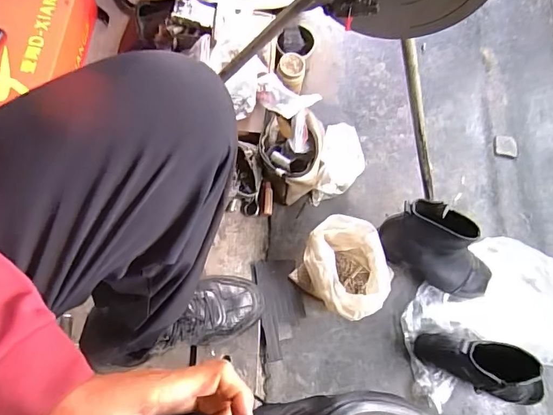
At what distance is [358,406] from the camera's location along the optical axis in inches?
12.64

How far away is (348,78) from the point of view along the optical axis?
827mm

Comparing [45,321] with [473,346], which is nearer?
[45,321]

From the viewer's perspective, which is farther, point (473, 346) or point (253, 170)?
point (253, 170)

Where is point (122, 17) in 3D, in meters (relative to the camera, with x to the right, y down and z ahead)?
(-0.293, -0.361, 0.795)

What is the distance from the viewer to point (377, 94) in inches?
32.40

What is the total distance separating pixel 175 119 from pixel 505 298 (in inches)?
24.31

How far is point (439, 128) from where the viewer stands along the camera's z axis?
82.6 cm

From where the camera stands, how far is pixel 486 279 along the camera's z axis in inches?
28.26

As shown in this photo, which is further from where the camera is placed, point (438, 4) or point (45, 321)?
point (438, 4)

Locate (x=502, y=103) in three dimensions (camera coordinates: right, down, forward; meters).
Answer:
(0.446, -0.207, 0.853)

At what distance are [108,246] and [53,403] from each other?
11.5cm

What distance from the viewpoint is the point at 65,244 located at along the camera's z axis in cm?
31.6

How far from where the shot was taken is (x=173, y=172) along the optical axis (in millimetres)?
308

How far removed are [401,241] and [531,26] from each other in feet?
1.932

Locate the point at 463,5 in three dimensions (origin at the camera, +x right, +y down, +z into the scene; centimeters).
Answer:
(17.1, -18.5, 39.4)

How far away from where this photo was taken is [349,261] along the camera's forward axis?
72.4 cm

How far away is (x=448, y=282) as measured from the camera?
2.313 feet

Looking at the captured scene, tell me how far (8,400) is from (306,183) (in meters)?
0.516

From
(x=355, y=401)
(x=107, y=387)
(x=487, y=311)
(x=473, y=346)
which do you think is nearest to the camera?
(x=107, y=387)

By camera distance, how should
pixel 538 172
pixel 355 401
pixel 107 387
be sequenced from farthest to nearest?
pixel 538 172 → pixel 355 401 → pixel 107 387

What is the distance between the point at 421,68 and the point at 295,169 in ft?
1.268

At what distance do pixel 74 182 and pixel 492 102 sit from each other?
817 mm
